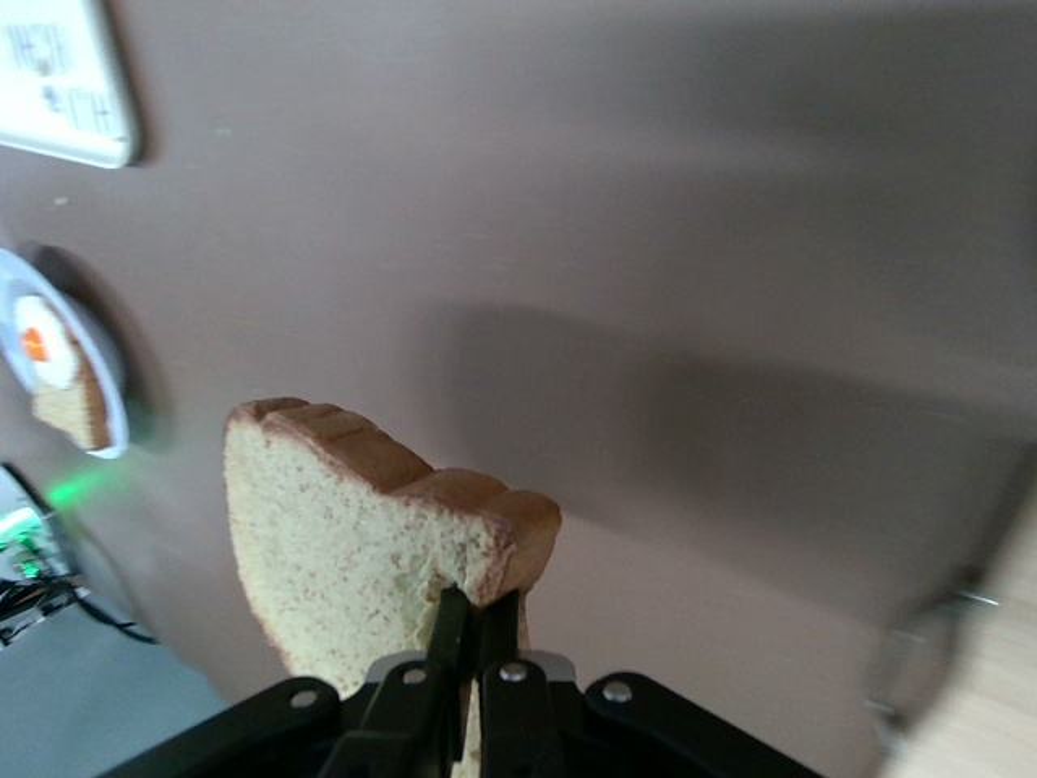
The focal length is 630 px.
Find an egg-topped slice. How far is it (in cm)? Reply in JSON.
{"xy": [44, 336], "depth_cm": 56.3}
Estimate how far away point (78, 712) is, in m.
1.016
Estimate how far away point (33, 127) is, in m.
0.479
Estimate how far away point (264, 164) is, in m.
0.359
